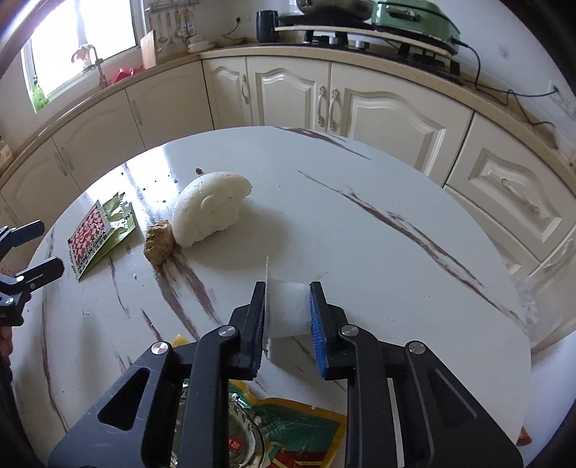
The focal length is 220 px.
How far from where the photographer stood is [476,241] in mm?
153

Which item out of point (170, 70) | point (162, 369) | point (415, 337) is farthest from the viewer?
point (170, 70)

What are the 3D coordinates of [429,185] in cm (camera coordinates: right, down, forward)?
(15.6, -5.0, 20.1)

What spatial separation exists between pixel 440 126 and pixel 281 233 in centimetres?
51.0

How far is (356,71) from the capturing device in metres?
0.462

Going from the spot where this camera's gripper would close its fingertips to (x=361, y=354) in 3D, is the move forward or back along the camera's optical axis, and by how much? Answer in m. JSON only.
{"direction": "back", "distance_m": 0.065}

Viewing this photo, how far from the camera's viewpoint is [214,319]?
12.7 centimetres

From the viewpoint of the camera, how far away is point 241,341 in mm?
75

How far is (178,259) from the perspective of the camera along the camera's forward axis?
6.10 inches

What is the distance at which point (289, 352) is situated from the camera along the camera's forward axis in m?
0.113

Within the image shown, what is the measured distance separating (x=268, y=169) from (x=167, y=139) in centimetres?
114.7

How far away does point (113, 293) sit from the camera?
5.32 inches

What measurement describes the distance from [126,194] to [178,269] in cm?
14.0

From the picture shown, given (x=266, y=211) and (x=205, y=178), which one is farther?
(x=266, y=211)

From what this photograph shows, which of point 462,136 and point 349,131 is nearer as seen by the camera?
point 462,136

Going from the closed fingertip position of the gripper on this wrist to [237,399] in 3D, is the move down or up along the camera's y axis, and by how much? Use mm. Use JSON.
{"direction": "down", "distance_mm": 52}

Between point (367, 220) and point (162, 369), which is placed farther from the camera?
point (367, 220)

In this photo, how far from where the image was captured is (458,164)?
0.412m

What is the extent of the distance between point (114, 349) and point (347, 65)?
709 mm

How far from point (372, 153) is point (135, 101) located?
1.139m

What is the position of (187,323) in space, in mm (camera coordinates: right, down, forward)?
(-62, 59, 125)

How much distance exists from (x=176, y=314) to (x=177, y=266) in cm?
3.8

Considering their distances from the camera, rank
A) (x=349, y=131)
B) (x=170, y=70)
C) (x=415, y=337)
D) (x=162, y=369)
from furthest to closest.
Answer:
(x=170, y=70)
(x=349, y=131)
(x=415, y=337)
(x=162, y=369)

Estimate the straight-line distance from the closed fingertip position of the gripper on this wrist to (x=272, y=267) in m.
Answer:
0.026

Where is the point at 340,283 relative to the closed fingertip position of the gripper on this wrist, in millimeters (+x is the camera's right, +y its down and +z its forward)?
(35, -3, 11)

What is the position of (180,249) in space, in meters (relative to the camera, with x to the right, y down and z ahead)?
(-0.081, 0.014, 0.161)

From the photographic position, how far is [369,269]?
146 millimetres
